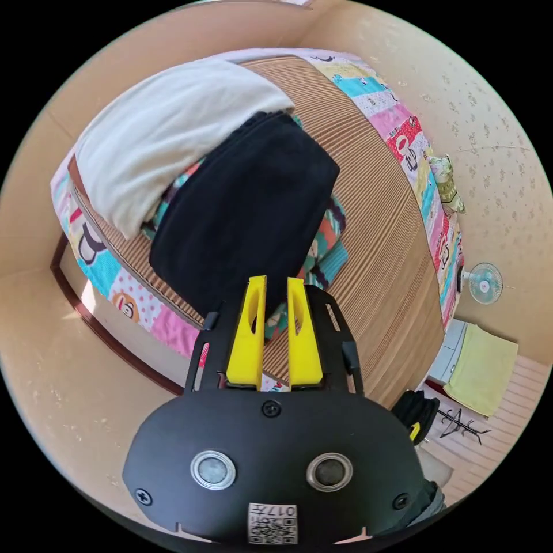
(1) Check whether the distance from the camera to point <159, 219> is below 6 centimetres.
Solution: No
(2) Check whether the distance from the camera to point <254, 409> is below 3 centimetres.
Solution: No
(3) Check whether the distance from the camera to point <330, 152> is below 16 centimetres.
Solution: No
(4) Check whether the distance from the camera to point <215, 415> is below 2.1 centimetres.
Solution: No
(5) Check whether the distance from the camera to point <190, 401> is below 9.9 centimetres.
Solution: Yes
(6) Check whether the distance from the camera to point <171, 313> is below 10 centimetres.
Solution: No
